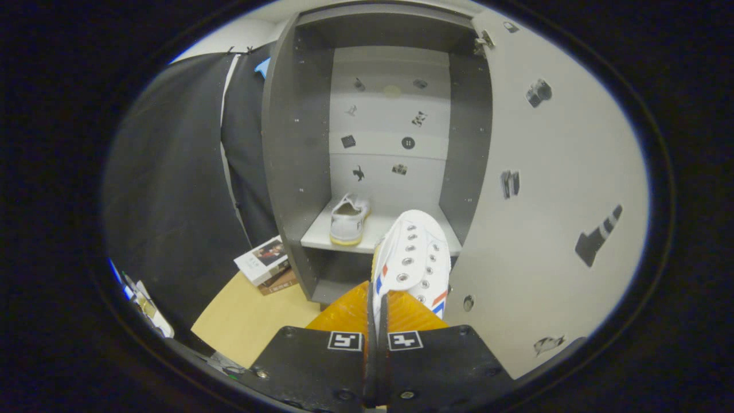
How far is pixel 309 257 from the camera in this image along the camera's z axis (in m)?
0.435

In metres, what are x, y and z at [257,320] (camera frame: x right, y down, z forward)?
(-0.388, 0.411, 0.440)

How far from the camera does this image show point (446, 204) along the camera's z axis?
48.6 centimetres

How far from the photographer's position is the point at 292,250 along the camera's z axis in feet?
1.145

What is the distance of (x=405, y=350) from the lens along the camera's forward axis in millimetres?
59

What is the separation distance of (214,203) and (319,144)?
77.9cm

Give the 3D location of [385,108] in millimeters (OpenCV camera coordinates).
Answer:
(34, -335, 444)

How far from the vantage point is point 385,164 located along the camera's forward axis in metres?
0.522

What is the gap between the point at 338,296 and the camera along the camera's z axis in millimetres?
474

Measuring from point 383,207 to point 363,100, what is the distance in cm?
36.8

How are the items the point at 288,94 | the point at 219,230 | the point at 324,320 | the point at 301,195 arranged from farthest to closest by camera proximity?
1. the point at 219,230
2. the point at 301,195
3. the point at 288,94
4. the point at 324,320

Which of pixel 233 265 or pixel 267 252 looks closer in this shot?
pixel 267 252

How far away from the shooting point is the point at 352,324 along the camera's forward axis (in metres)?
0.089

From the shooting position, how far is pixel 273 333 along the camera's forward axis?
40.9cm

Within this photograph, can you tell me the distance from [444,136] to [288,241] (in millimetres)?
496

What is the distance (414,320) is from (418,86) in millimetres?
586

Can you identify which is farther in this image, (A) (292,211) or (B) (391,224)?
(B) (391,224)

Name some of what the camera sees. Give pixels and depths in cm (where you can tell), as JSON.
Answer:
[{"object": "cabinet shelf", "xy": [315, 237], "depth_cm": 39.5}, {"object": "white lace-up sneaker", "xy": [414, 258]}, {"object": "shoe cabinet", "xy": [295, 144], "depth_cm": 32.0}]
